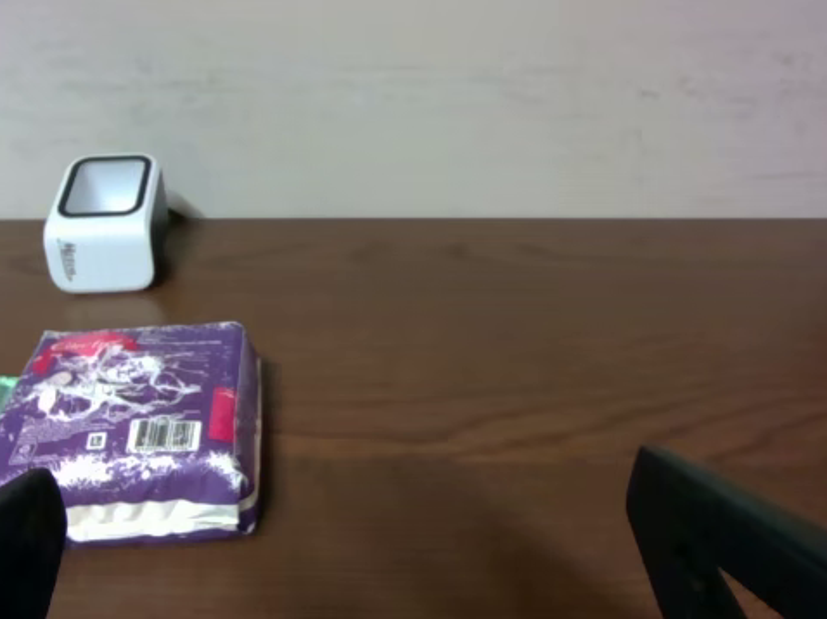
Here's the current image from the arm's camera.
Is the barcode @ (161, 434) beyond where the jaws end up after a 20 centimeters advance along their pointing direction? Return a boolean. false
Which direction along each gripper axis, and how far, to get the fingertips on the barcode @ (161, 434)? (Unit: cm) 7.8 to the left, 8.8 down, 13.5 forward
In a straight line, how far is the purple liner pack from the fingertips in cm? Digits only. 19.4
